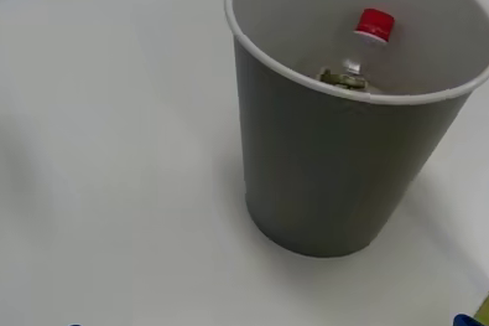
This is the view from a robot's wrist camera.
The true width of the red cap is 1.1in.
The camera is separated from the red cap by 17.2in.
